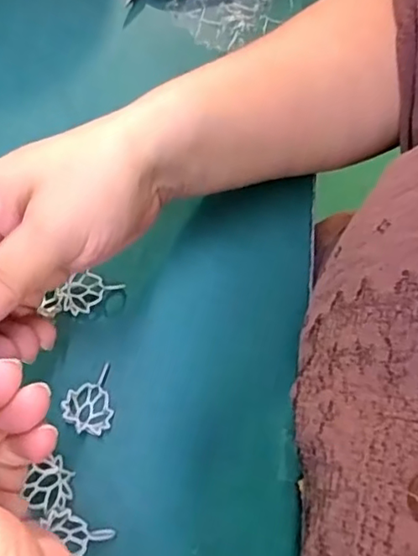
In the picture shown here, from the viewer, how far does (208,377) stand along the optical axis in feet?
0.932

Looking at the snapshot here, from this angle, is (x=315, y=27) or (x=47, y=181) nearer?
(x=47, y=181)

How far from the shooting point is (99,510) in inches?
10.29

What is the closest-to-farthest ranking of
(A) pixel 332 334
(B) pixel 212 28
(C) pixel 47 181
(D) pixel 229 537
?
(C) pixel 47 181, (A) pixel 332 334, (D) pixel 229 537, (B) pixel 212 28

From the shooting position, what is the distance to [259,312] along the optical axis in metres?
0.297

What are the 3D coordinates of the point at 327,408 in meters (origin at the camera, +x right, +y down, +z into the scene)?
(0.042, 0.046, 0.220)

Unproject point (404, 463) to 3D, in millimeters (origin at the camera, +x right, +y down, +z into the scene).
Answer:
(60, 56, 194)

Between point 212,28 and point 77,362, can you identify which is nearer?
point 77,362

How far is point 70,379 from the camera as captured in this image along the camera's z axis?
276mm

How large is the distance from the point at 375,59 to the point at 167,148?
12.6 centimetres

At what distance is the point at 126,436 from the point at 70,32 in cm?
25.0

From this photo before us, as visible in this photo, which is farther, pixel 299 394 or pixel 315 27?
pixel 315 27

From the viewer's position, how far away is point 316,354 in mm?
241

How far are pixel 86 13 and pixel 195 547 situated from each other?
12.24 inches

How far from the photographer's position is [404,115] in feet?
0.937

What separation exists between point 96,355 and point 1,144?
13.9cm

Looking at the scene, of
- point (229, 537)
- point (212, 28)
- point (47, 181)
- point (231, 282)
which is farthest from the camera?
point (212, 28)

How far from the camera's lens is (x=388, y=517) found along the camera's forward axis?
0.190m

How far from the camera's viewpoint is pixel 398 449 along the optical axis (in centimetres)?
19.8

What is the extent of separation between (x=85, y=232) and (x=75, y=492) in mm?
122

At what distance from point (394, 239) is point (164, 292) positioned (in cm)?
12.1

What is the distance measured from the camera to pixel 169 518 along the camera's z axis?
0.869 ft

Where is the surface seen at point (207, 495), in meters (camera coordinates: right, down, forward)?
(-0.002, 0.093, 0.270)
